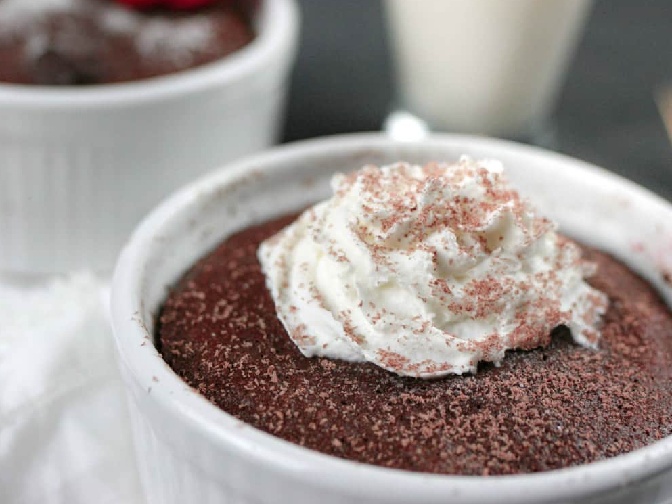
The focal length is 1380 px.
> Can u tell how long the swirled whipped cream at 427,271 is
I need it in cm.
roughly 5.0 cm
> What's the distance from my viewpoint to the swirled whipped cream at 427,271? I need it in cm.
roughly 19.6 cm
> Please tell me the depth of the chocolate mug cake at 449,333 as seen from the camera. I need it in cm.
roughly 19.5 cm
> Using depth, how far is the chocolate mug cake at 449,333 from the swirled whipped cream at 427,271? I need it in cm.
roughly 0.9 cm
